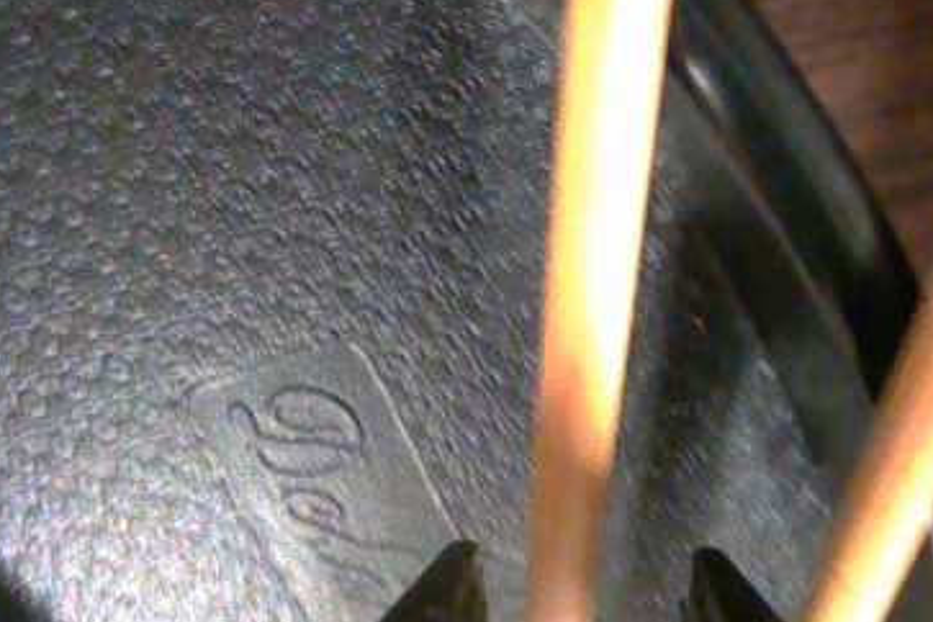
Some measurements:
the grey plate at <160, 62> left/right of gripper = Left.
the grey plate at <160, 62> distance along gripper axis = 22 mm.
